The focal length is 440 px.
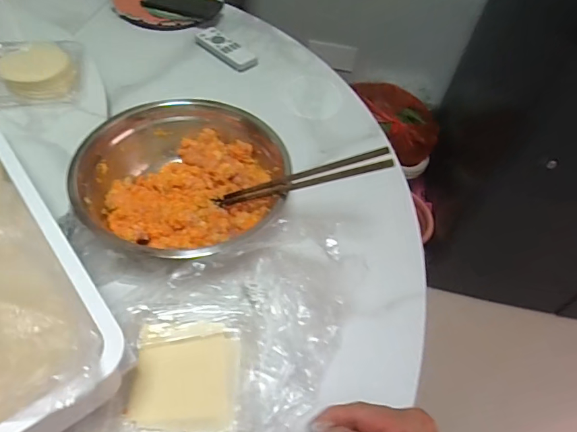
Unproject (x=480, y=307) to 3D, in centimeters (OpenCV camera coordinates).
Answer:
(65.4, 31.2, 149.5)

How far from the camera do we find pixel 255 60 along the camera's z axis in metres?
0.715

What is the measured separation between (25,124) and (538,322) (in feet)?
4.862

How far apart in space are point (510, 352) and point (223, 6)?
1.461m

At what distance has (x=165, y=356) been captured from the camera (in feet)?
1.341

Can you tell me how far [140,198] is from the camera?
0.499 m

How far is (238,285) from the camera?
0.464m

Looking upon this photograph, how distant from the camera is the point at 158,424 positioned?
37.6cm

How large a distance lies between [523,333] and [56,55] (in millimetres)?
1534

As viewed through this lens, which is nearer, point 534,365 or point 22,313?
point 22,313

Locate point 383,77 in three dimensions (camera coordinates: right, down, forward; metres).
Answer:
(0.358, -0.523, 1.642)

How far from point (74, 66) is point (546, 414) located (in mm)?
1820

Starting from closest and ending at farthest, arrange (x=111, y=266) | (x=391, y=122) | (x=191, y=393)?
(x=191, y=393)
(x=111, y=266)
(x=391, y=122)

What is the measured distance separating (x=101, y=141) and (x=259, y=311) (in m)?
0.262

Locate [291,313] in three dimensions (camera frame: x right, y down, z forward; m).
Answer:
(0.003, 0.098, 0.434)

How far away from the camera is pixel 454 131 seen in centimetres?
152.6

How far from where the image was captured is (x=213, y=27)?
2.509 ft

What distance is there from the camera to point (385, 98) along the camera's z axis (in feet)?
4.539

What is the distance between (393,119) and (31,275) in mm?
1210

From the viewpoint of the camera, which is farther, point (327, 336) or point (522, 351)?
point (522, 351)

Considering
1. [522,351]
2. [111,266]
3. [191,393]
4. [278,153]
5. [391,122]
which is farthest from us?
[522,351]

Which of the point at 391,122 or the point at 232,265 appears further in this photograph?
the point at 391,122

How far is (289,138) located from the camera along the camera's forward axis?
626mm
